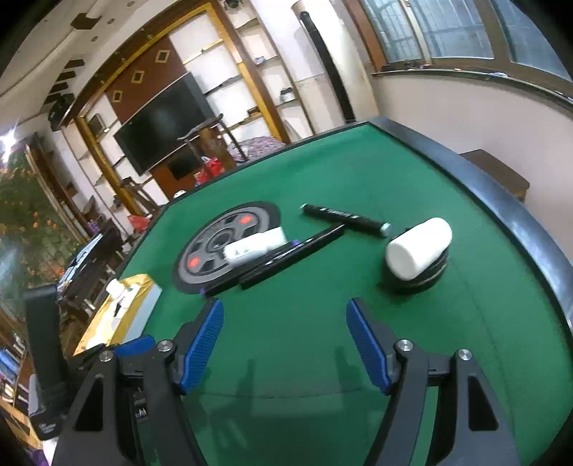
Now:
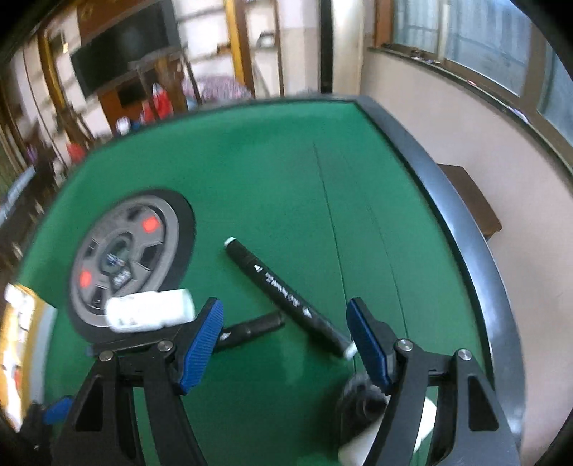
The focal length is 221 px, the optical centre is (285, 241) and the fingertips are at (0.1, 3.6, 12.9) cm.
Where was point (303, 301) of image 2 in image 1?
[353, 214]
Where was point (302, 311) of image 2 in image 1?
[352, 217]
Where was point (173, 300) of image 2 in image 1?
[274, 235]
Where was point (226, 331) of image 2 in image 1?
[310, 238]
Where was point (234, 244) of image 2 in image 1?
[307, 206]
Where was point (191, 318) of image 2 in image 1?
[286, 240]
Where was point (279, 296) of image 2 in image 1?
[338, 217]
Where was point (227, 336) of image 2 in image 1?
[310, 240]
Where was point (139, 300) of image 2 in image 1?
[249, 238]
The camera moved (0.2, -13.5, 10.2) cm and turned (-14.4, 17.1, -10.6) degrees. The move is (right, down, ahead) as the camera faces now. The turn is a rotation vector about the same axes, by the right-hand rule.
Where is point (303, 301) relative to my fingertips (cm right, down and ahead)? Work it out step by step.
In image 1: (353, 214)
Lens distortion: small
Without the rotation = (353, 214) rotated by (14.4, -17.1, 10.6) degrees = (296, 165)
Disparity in y = 165 - 301 = -136 px
Pixels from centre = 165 - 241 = -76 px
Depth = (focal length · move down - pixels from centre · move ahead) / disparity = (221 · (-13.5) - (-76) · 10.2) / (-136) = (-2983.5 - (-775.2)) / (-136) = -2208.3 / (-136) = 16.2 cm
Right of the camera = (x - centre x) · depth / focal length = (303 - 285) · 16.2 / 221 = 1.3 cm
Down from the camera = (y - centre y) · depth / focal length = (301 - 241) · 16.2 / 221 = 4.4 cm
From the fingertips = (right, down, depth) - fingertips = (1.3, 4.4, 16.2) - (0.1, 3.6, 12.9) = (1.2, 0.8, 3.3) cm
If I closed now, would that point be between the fingertips? no
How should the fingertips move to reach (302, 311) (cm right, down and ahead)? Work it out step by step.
In image 1: (352, 217)
Lens distortion: small
Without the rotation = (352, 217) rotated by (14.4, -17.1, 10.6) degrees = (294, 168)
Disparity in y = 168 - 311 = -143 px
Pixels from centre = 168 - 241 = -73 px
Depth = (focal length · move down - pixels from centre · move ahead) / disparity = (221 · (-13.5) - (-73) · 10.2) / (-143) = (-2983.5 - (-744.6)) / (-143) = -2238.9 / (-143) = 15.7 cm
Right of the camera ≈ 1.2 cm
Down from the camera ≈ 5.2 cm
From the fingertips = (right, down, depth) - fingertips = (1.2, 5.2, 15.7) - (0.1, 3.6, 12.9) = (1.1, 1.6, 2.8) cm
If I closed now, would that point be between the fingertips? no
